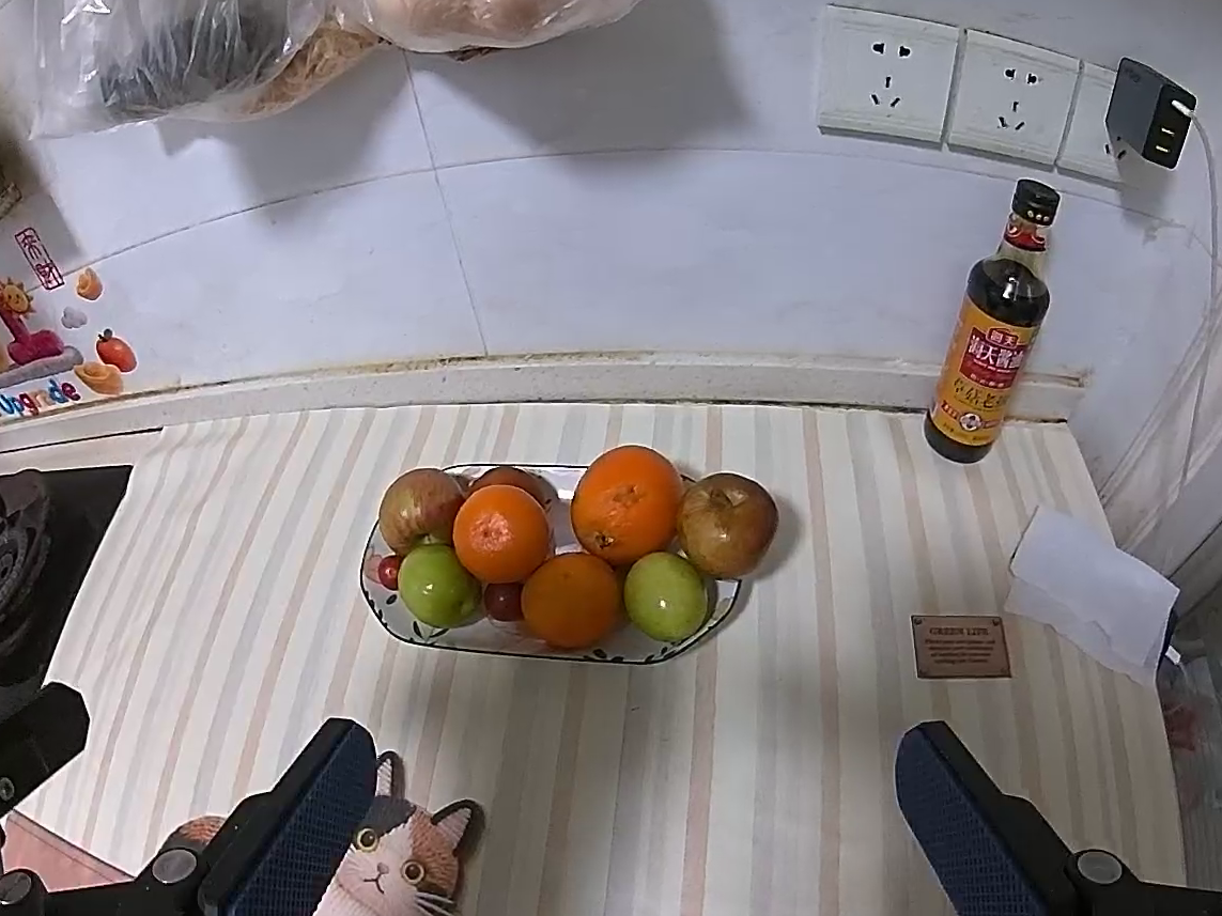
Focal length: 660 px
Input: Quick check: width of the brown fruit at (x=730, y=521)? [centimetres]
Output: 5.9 cm
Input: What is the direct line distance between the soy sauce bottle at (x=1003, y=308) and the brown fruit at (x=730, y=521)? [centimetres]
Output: 24.7 cm
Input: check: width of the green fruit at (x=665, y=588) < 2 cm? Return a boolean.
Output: false
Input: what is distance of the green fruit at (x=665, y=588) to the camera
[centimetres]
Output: 40.0 cm
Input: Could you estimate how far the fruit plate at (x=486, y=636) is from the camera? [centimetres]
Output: 44.1 cm
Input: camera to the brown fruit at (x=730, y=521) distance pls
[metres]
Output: 0.395 m
